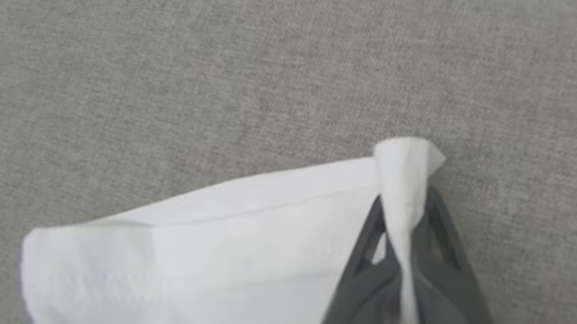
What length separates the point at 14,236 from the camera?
168mm

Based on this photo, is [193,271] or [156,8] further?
[156,8]

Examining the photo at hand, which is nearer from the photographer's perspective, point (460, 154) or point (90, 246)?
point (460, 154)

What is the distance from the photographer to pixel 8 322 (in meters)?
0.161

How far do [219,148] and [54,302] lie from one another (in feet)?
0.180

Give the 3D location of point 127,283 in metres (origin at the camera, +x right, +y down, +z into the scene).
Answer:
(-0.039, 0.030, 0.126)

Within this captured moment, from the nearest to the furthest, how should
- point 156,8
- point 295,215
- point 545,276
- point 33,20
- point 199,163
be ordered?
point 545,276 < point 295,215 < point 199,163 < point 156,8 < point 33,20

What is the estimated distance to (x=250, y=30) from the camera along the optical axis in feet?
0.455

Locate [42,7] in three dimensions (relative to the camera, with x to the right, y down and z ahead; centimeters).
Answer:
(-8.9, -5.7, 19.5)

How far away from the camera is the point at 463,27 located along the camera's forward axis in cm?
10.5

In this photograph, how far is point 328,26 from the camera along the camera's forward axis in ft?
0.409

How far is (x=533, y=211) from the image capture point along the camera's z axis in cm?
8.6

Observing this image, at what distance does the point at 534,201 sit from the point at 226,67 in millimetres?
92

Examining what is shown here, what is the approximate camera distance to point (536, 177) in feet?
0.288

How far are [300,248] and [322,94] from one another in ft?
0.130

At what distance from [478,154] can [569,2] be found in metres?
0.041

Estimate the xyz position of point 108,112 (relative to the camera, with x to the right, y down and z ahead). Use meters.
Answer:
(-0.054, -0.016, 0.160)

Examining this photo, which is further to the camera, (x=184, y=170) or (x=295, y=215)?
(x=184, y=170)

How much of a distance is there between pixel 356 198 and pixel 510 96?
0.042 m

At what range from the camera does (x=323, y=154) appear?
0.379 feet

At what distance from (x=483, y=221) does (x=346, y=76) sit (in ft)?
0.166

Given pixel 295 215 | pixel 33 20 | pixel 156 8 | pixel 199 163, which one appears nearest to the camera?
pixel 295 215

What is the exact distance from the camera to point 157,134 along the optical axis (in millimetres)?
146
